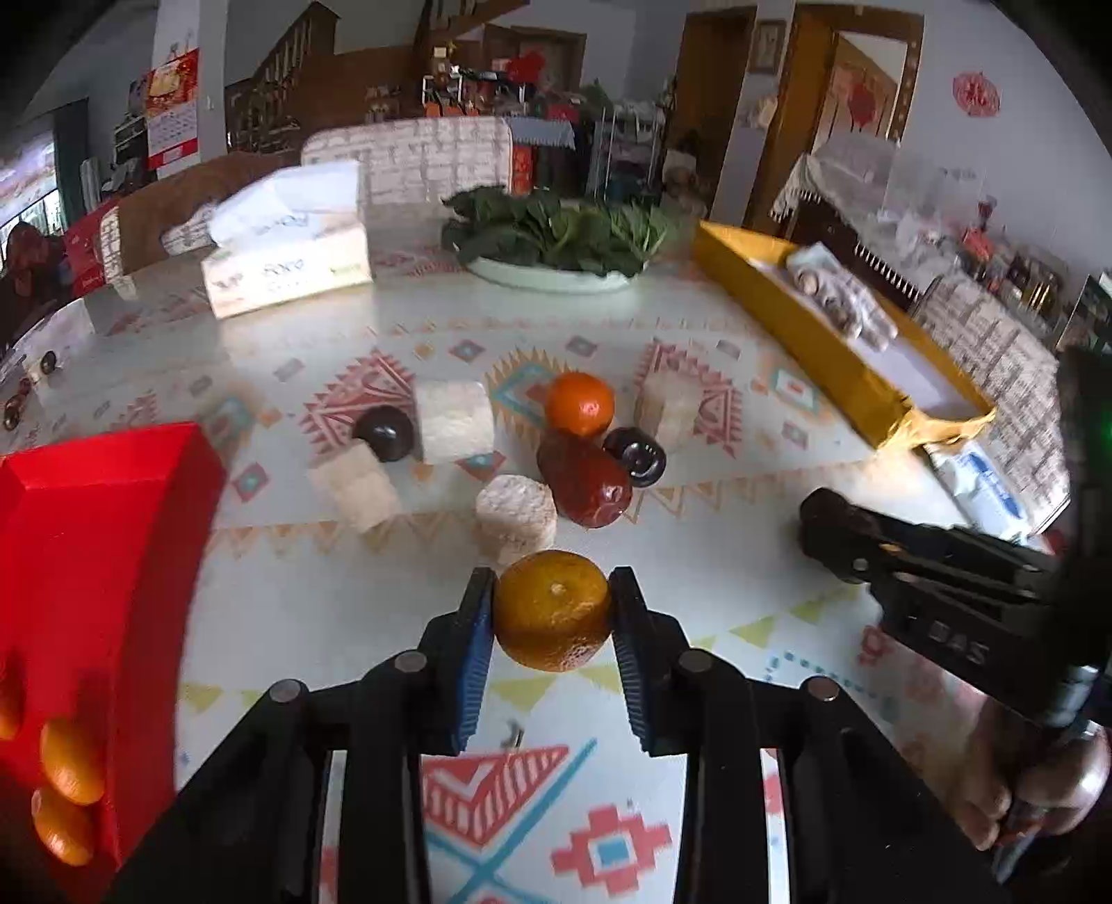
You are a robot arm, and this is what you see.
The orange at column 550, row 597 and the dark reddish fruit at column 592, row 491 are 5.5 cm apart.
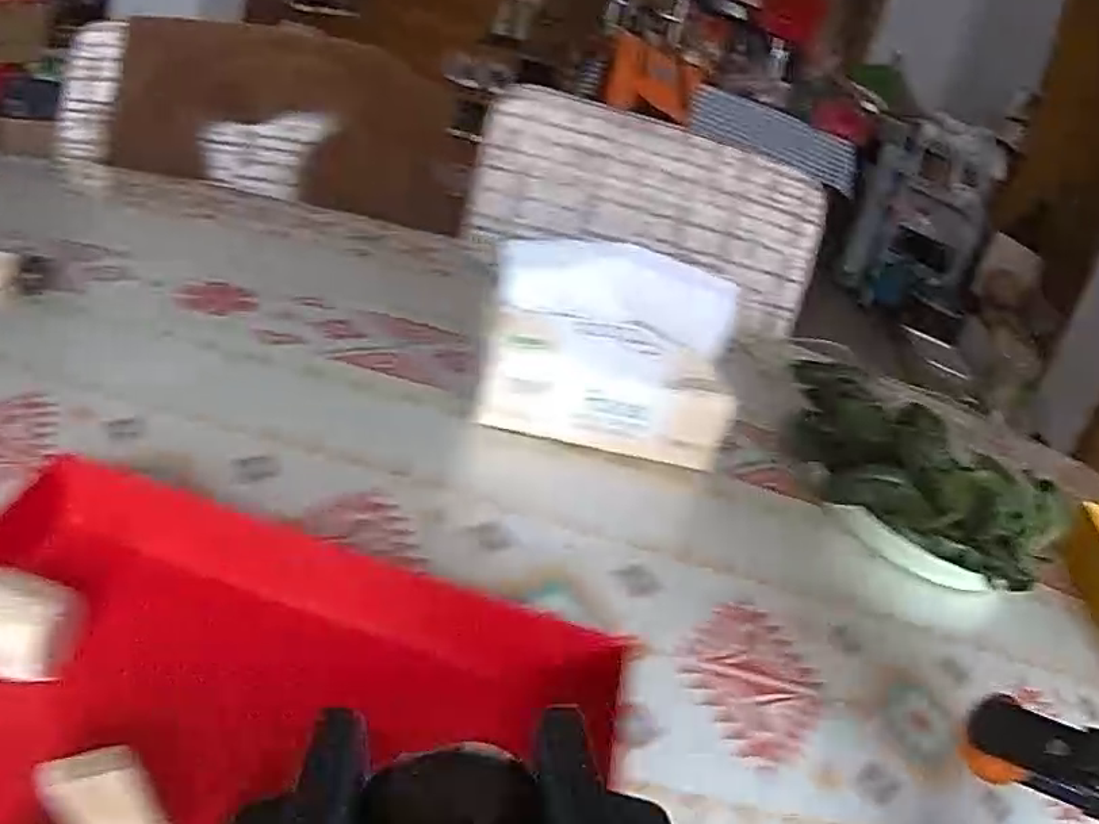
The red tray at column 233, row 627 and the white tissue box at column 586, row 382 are 22.8 cm apart.
